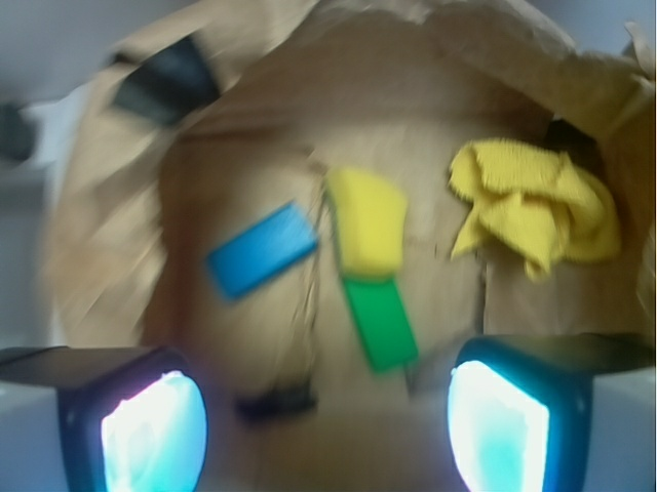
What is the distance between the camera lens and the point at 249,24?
11.6 centimetres

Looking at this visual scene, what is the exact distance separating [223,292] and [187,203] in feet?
0.196

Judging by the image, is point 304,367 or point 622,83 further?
point 304,367

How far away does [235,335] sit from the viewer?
0.196 m

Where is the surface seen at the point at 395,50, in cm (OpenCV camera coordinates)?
(4.2, -10.0, 16.5)

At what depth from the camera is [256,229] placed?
19.0 cm

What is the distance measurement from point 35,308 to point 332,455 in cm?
23.9

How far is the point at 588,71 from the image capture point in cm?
12.0

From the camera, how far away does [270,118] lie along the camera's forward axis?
200 millimetres

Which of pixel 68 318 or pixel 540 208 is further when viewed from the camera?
pixel 540 208

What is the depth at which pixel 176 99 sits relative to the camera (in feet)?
0.361

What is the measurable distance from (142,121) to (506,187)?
0.166 metres

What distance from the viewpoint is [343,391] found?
0.647 feet

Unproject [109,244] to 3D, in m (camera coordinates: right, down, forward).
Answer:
(-0.065, -0.002, 0.105)

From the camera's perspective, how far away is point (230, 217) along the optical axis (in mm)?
202

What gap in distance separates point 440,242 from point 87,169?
0.183 metres

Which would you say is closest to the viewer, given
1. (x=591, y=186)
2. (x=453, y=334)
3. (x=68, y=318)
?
(x=68, y=318)

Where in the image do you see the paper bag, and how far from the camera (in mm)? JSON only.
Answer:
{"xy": [114, 257], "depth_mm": 106}
